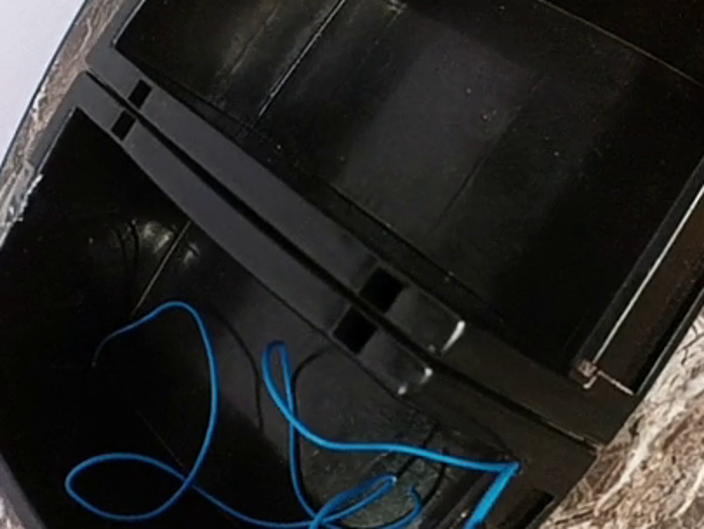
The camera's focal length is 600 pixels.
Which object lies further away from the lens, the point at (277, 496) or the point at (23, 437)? point at (277, 496)
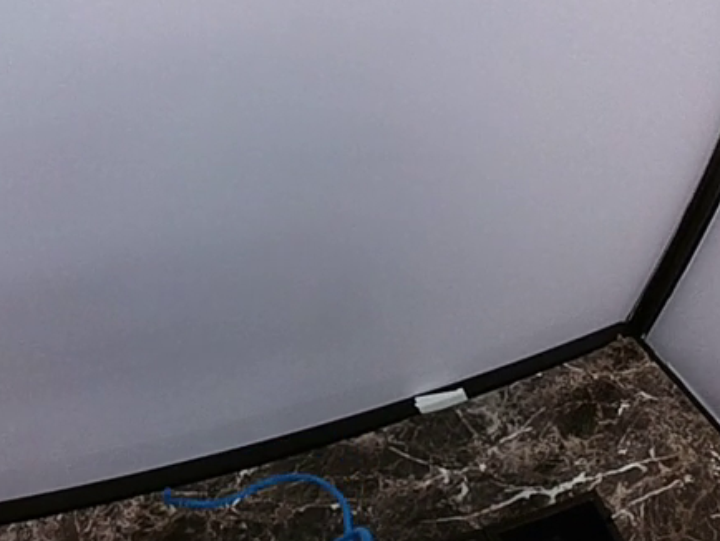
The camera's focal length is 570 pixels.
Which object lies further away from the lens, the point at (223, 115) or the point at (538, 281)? point at (538, 281)
